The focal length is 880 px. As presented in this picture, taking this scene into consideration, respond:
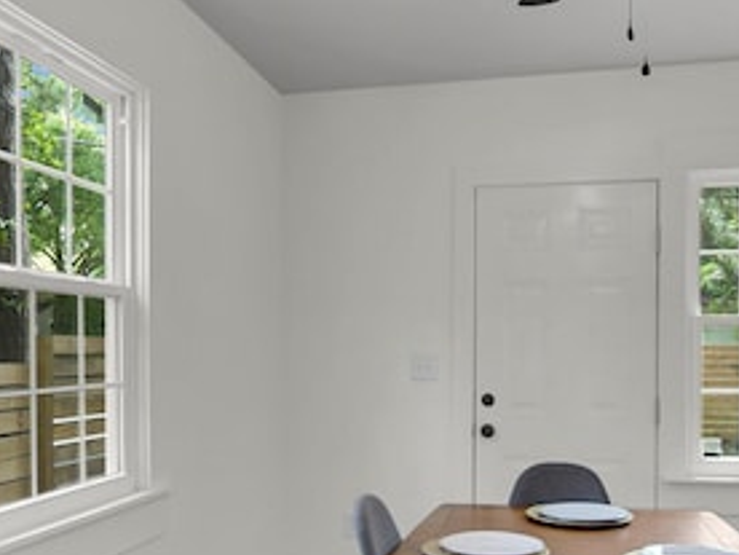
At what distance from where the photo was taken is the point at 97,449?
9.20ft

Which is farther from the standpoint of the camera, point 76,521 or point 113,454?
point 113,454

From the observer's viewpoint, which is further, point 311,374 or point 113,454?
point 311,374

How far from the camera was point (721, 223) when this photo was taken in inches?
160

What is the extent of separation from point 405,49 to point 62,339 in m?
2.01

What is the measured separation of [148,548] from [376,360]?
169 cm

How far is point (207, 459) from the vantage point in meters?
3.43

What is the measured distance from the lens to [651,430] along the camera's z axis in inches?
156

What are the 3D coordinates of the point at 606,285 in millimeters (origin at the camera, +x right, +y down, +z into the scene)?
(1100, 45, 4091)

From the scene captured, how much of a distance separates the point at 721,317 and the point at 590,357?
1.99ft

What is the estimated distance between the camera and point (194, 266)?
3379 millimetres

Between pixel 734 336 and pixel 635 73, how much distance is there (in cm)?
128

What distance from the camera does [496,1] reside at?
3.34 metres

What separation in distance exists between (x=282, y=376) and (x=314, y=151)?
1136 mm

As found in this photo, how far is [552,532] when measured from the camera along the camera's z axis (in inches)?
96.9

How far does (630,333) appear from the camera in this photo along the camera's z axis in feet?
13.3

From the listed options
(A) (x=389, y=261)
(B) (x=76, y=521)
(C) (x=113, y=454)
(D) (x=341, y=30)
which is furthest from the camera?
(A) (x=389, y=261)

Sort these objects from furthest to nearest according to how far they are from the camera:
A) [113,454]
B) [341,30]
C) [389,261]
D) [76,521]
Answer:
[389,261]
[341,30]
[113,454]
[76,521]

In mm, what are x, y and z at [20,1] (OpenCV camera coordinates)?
(-896, -700, 2333)

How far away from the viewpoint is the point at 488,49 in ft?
12.7

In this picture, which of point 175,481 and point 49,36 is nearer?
point 49,36

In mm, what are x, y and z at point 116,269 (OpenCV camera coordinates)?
(-836, -20, 2926)

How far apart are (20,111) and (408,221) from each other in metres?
2.22
